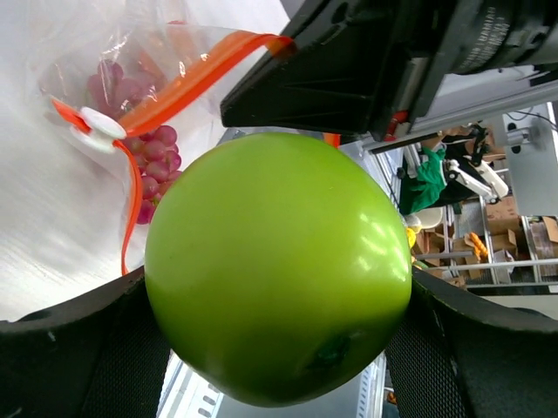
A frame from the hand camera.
Estimate the camera's range to the spot at (499, 345).
A: 0.06 m
B: 0.10 m
A
Estimate the camera's range to the spot at (50, 392).
A: 0.01 m
B: 0.06 m
C: 0.03 m
D: 0.13 m
B
Estimate the camera's range to the spot at (415, 216).
A: 0.87 m
B: 1.66 m
B
Estimate the camera's range to the spot at (423, 198).
A: 2.58 m
B: 1.40 m
C: 0.76 m
B
Estimate the camera's range to the spot at (404, 122).
A: 0.88 m
B: 0.51 m
C: 0.17 m
D: 0.29 m
C
Estimate the camera's range to the spot at (488, 171).
A: 0.82 m
B: 1.25 m
B
What distance separates the spot at (470, 289) from the camera?
A: 0.93 m
B: 2.37 m
C: 1.48 m
D: 3.79 m
D
